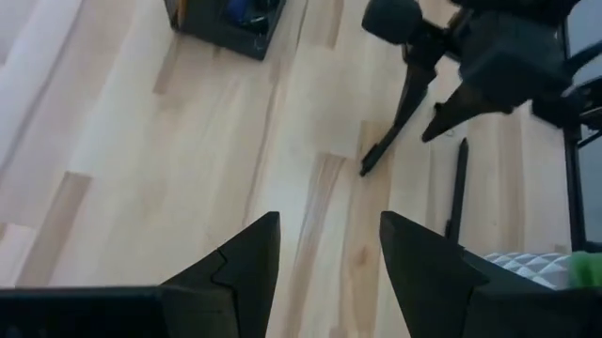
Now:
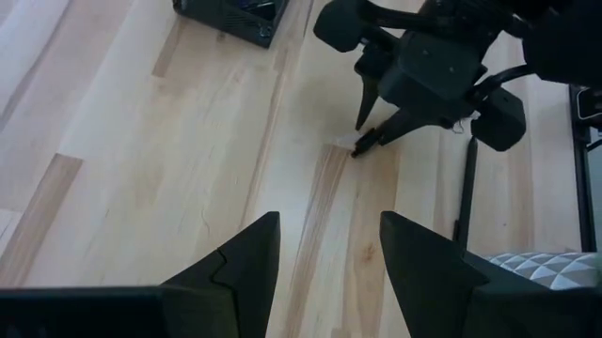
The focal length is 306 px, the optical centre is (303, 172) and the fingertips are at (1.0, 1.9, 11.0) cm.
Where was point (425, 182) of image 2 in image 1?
[418, 183]
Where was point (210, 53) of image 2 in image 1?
[206, 69]
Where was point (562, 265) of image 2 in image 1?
[541, 266]
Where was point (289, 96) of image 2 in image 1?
[283, 109]
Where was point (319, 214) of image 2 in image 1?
[315, 220]
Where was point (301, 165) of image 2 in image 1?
[297, 174]
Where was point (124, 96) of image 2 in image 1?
[128, 114]
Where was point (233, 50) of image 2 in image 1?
[229, 64]
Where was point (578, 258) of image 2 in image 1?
[556, 259]
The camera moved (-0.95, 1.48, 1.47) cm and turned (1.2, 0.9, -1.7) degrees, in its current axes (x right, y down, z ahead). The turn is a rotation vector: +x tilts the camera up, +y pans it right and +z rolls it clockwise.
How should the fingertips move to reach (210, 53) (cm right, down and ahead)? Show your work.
In image 1: (206, 69)
Lens distortion: small
Corrected for the turn = (206, 69) rotated by (-1.2, -0.9, 1.7) degrees = (204, 73)
Disparity in y = 73 - 53 = 20 px
Pixels from centre = 73 - 172 = -99 px
Depth = (focal length * move down - pixels from centre * move ahead) / disparity = (306 * 1.48 - (-99) * 1.47) / 20 = (452.88 - (-145.53)) / 20 = 598.41 / 20 = 29.9 cm
Right of the camera = (x - centre x) * depth / focal length = (210 - 303) * 29.9 / 306 = -9.1 cm
Down from the camera = (y - centre y) * depth / focal length = (53 - 172) * 29.9 / 306 = -11.6 cm
Offset = (right, down, depth) - fingertips = (-9.1, -11.6, 29.9) - (1.0, 1.9, 11.0) = (-10.1, -13.5, 18.9) cm
Between the fingers? no
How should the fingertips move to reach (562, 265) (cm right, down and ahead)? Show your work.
In image 1: (541, 266)
Lens distortion: small
Corrected for the turn = (541, 266) rotated by (-1.2, -0.9, 1.7) degrees = (532, 279)
Disparity in x = 532 - 562 = -30 px
Pixels from centre = 532 - 303 = 229 px
Depth = (focal length * move right - pixels from centre * move ahead) / disparity = (306 * (-0.95) - 229 * 1.47) / (-30) = (-290.7 - 336.63) / (-30) = -627.33 / (-30) = 20.9 cm
Right of the camera: about 18.0 cm
Down from the camera: about 6.5 cm
Offset = (right, down, depth) - fingertips = (18.0, 6.5, 20.9) - (1.0, 1.9, 11.0) = (17.0, 4.6, 9.9) cm
Between the fingers? no
